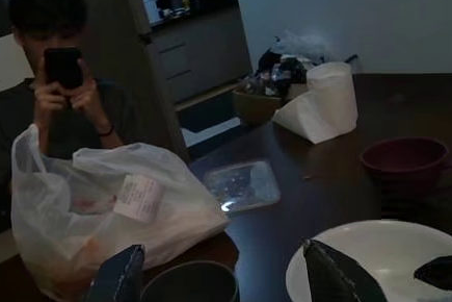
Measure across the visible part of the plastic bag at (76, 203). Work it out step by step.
True size ≈ 23.2 cm
Edge pixels: (13, 232), (178, 158)
Size in pixels = √((178 - 13)² + (232 - 158)²) = 181 px
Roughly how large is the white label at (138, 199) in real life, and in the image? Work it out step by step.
True size ≈ 5.3 cm
Edge pixels: (132, 217), (147, 177)
Size in pixels = √((147 - 132)² + (217 - 177)²) = 43 px
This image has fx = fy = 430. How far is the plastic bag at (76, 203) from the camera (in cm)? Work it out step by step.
Distance from the camera = focal length · true size / size in pixels = 430 · 23.2 / 181 = 55.1 cm
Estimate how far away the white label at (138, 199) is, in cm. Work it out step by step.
Distance from the camera = focal length · true size / size in pixels = 430 · 5.3 / 43 = 53.0 cm
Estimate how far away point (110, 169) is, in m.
0.579
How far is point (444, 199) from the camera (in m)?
0.511
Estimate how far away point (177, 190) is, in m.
0.560
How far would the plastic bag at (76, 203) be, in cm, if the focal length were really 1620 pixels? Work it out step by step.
Distance from the camera = focal length · true size / size in pixels = 1620 · 23.2 / 181 = 207.6 cm
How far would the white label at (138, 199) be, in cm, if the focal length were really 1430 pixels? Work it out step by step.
Distance from the camera = focal length · true size / size in pixels = 1430 · 5.3 / 43 = 176.3 cm
